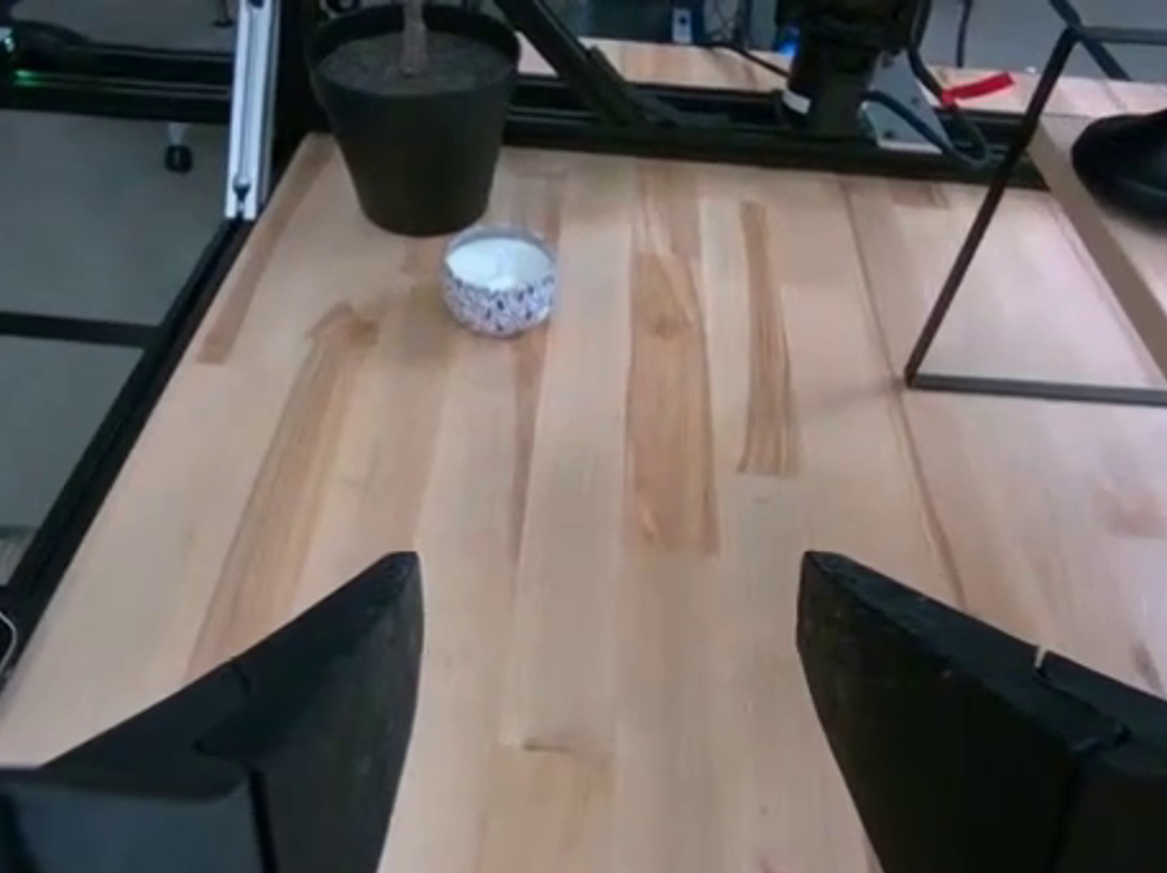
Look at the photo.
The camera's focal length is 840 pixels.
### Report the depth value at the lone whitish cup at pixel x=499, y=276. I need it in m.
around 0.431 m

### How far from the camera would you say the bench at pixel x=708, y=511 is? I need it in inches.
around 14.9 in

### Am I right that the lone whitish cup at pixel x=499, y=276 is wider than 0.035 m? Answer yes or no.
yes

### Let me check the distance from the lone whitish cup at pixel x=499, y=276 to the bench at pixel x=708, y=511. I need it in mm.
around 162 mm

